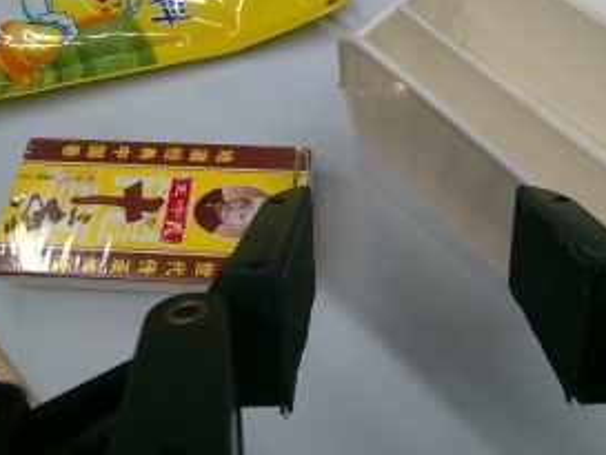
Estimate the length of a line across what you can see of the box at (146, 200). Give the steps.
Real size ≈ 6.0 cm
Opposite edges: (143, 289), (149, 143)
Apparent size = √((149 − 143)² + (289 − 143)²) = 146 px
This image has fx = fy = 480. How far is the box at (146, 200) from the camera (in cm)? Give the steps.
Distance = focal length × real size / apparent size = 480 × 6.0 / 146 = 19.7 cm
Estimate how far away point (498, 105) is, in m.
0.176
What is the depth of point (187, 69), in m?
0.245
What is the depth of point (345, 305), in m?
0.199
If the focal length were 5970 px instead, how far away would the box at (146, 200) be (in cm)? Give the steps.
Distance = focal length × real size / apparent size = 5970 × 6.0 / 146 = 245.3 cm
